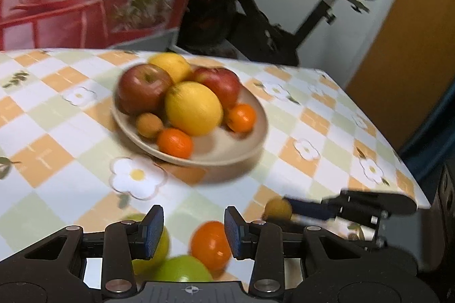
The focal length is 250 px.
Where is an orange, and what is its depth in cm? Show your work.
Pixel: (176, 144)
Edges: (158, 136), (192, 149)
Span in the image = √((192 − 158)² + (149 − 136)²) = 36 px
Real span ≈ 3.7 cm
Distance = focal length × real span ÷ span in the image = 250 × 3.7 ÷ 36 = 25.7 cm
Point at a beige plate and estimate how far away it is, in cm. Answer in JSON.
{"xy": [223, 147], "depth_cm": 29.5}
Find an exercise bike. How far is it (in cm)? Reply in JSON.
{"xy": [211, 20], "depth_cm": 121.6}
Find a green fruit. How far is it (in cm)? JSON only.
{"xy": [181, 268], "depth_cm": 15.5}
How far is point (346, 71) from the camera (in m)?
1.19
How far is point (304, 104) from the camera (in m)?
0.42
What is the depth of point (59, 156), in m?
0.24
